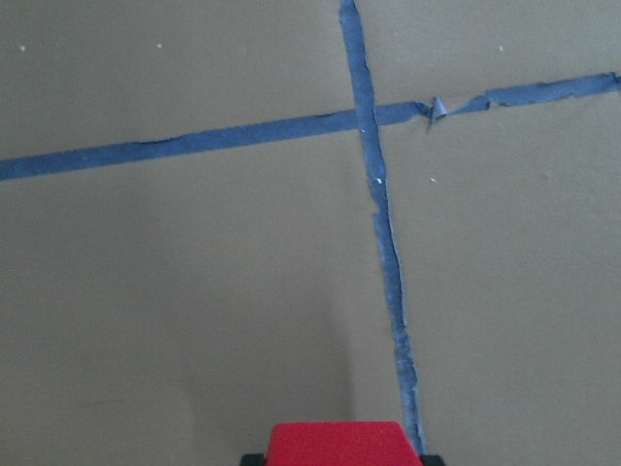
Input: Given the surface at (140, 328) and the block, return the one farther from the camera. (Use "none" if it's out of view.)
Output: The surface at (140, 328), I'd say.
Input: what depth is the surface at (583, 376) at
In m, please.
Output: Looks like 0.209 m.
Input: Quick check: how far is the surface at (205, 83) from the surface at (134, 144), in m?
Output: About 0.045 m, straight-line.
